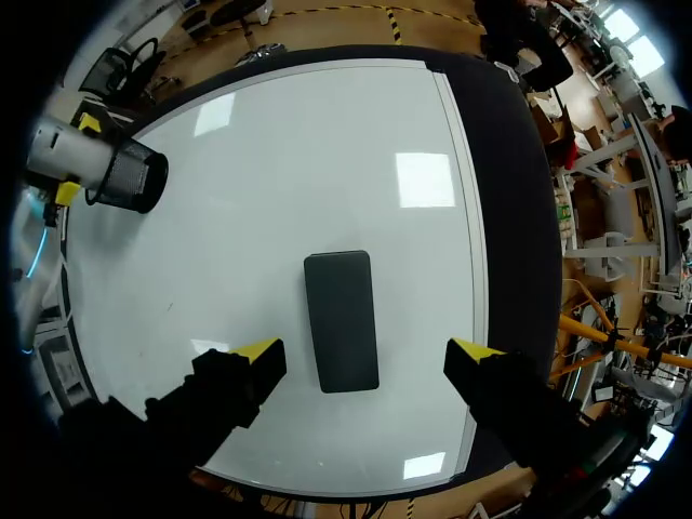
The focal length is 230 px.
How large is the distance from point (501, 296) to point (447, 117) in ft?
0.66

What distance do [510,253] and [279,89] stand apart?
31.4cm

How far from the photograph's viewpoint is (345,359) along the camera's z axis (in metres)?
0.16

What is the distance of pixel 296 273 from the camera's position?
195mm

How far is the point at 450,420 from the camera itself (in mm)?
200

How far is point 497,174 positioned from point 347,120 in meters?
0.17

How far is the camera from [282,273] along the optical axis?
195 millimetres

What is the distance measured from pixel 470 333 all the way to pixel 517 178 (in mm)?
180

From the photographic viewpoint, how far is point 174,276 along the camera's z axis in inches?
7.58

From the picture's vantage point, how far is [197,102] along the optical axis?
0.19m

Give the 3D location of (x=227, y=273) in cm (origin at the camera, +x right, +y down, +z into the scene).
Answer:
(-12.8, 1.2, 19.4)

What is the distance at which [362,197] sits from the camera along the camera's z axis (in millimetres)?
196

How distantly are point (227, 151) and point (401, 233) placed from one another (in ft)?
0.66

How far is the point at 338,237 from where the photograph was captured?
196 mm

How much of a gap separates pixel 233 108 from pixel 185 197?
11.7 centimetres

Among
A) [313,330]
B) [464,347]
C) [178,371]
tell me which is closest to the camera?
[464,347]

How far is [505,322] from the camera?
203mm

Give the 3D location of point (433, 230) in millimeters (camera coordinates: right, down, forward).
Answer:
(66, -27, 198)

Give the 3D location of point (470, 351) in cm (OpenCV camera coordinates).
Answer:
(4.7, 3.9, 8.3)

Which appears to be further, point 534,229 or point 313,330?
point 534,229

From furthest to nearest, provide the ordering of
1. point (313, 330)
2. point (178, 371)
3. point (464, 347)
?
point (178, 371) > point (313, 330) > point (464, 347)

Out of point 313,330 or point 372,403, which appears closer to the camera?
point 313,330
